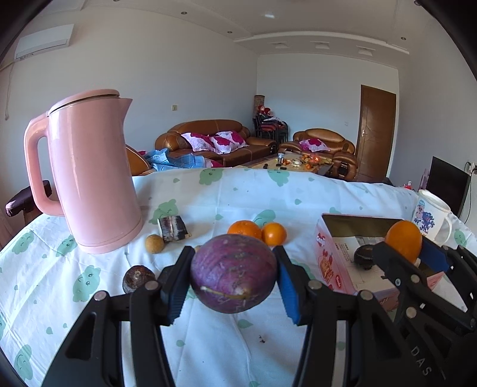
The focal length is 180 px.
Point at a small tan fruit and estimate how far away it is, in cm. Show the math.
Position in the image: (154, 243)
Opposite edges: (150, 234), (158, 253)
Apparent size = √((158 - 150)² + (253 - 234)²) = 21 px
Real size ≈ 2.6 cm
Distance from the camera = focal length × real size / apparent size = 180 × 2.6 / 21 = 22.3 cm
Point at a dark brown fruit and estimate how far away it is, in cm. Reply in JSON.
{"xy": [137, 278], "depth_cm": 16.4}
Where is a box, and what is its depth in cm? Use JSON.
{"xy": [334, 256], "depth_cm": 17.7}
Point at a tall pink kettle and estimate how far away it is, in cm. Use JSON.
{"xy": [89, 172], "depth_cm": 18.3}
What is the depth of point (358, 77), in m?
2.62
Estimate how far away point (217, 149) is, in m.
2.51
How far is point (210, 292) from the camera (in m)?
0.08
